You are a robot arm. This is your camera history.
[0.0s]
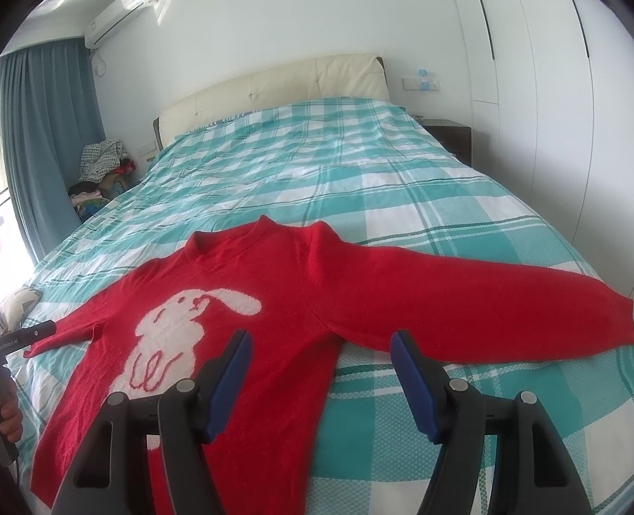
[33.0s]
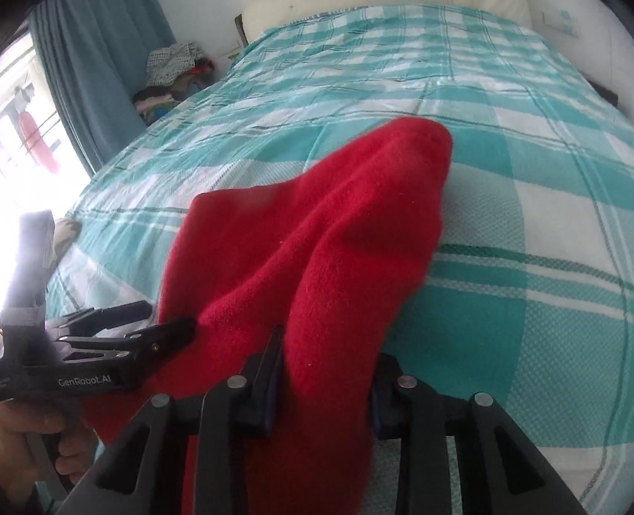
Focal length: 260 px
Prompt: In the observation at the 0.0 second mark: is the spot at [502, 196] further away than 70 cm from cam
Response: No

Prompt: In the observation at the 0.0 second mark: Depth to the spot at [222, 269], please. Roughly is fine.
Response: 33 cm

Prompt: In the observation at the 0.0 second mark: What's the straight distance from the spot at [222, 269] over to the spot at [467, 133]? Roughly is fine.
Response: 151 cm

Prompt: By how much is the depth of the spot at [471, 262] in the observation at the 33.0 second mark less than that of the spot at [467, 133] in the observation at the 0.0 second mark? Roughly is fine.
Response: 107 cm

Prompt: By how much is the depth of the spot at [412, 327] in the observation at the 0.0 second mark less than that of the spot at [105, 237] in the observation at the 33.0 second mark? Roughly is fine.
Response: 10 cm

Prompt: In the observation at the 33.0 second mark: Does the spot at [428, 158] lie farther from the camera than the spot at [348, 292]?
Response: Yes

